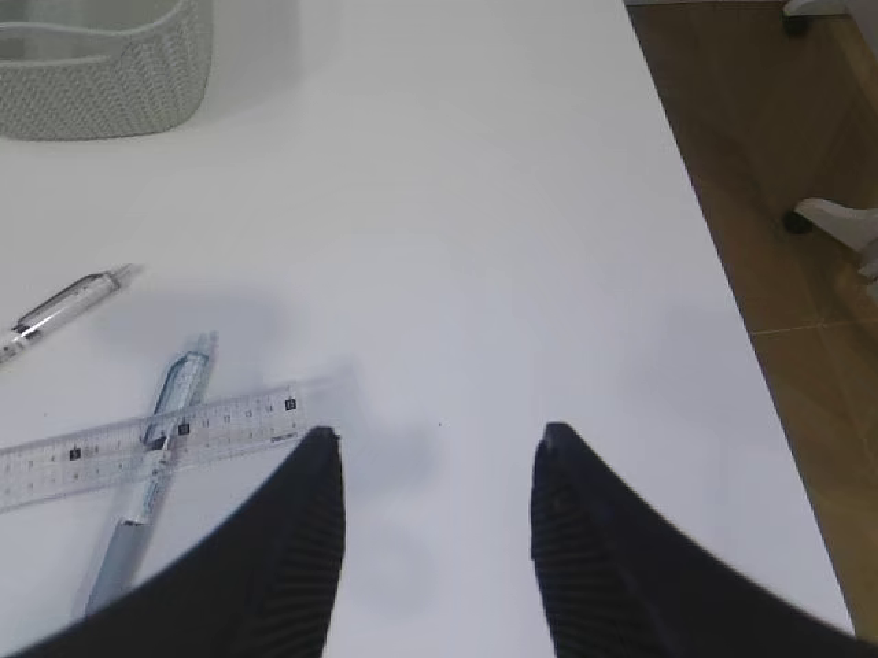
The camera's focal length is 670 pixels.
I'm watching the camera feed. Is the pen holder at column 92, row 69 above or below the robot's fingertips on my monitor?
Above.
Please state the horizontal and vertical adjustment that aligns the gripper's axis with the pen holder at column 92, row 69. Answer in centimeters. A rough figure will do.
16 cm to the left, 4 cm up.
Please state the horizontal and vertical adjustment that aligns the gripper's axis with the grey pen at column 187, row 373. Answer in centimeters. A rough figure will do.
12 cm to the left, 10 cm down.
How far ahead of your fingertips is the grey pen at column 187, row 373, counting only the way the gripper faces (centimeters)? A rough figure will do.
19 cm.
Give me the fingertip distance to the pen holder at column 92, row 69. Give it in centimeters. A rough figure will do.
30 cm.
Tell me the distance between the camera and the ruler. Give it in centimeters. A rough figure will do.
31 cm.
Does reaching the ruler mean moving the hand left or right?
Left.
